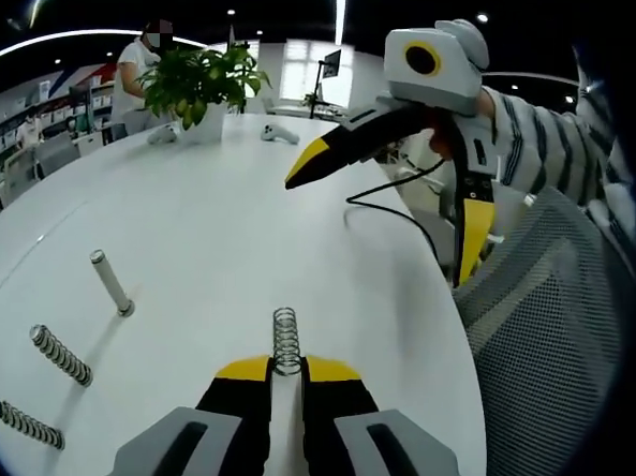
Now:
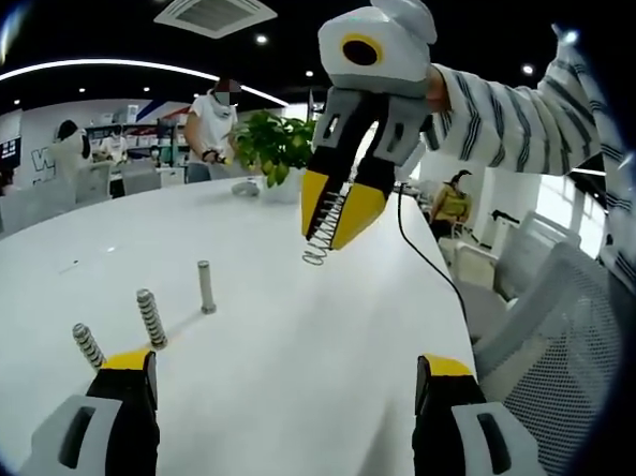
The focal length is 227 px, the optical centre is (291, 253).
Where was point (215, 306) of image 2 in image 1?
[131, 302]
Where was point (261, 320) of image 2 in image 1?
[191, 308]
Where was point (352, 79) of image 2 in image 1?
moved
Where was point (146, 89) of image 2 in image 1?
[57, 61]
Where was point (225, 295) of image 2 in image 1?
[143, 280]
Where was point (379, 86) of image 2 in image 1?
moved
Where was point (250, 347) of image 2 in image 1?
[187, 356]
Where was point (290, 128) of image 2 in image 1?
[206, 61]
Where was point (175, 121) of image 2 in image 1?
[88, 86]
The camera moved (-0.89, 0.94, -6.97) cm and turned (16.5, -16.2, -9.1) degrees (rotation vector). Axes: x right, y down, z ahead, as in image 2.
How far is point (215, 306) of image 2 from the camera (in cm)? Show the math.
In image 1: (131, 302)
Lens distortion: too large to triangulate
Depth by eye: about 23.3 cm
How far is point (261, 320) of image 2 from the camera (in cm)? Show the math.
In image 1: (191, 308)
Lens distortion: too large to triangulate
Depth by eye: about 22.7 cm
